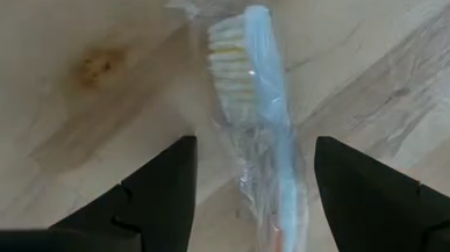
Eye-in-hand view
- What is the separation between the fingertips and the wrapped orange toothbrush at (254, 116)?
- 14 millimetres.
